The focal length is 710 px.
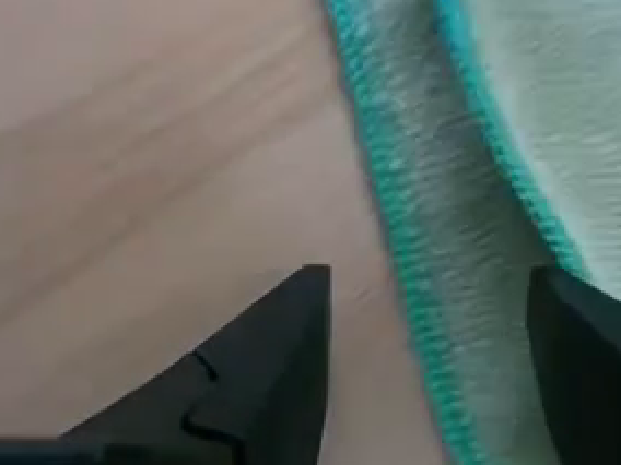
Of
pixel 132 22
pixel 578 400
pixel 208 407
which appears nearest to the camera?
pixel 208 407

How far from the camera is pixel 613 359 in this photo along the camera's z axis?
0.075m

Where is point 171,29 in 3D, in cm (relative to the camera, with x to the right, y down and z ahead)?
(-2.2, -3.2, 11.1)

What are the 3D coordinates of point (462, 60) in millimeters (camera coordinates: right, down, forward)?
(27, -30, 120)

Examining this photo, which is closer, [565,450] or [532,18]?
[565,450]

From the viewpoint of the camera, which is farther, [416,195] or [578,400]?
[416,195]

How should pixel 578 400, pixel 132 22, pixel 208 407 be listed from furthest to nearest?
pixel 132 22
pixel 578 400
pixel 208 407

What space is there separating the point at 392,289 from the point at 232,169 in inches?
1.35

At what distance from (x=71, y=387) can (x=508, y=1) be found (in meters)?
0.096

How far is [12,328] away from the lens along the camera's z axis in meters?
0.108

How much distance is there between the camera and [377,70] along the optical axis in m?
0.118

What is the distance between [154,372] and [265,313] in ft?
0.114

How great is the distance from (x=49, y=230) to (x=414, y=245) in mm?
58

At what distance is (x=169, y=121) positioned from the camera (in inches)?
4.40

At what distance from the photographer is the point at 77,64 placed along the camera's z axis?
0.354ft

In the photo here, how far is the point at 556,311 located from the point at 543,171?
41 millimetres

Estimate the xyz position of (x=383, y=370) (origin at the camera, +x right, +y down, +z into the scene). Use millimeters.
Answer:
(13, 23, 123)

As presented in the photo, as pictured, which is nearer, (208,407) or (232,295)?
(208,407)

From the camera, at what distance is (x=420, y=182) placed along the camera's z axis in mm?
121

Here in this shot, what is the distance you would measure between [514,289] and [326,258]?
0.036 m

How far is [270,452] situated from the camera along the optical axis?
0.068m

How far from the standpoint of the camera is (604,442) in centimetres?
7.9

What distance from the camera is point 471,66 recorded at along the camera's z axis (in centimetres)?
12.1
